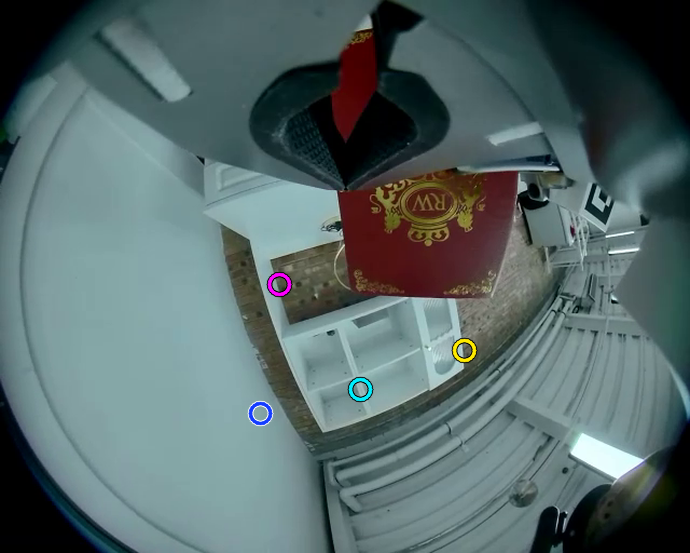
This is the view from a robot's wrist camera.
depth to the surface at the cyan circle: 78.4 cm
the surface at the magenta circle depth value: 102.0 cm
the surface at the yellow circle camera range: 126.9 cm
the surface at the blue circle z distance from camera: 72.6 cm
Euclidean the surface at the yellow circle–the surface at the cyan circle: 116.3 cm
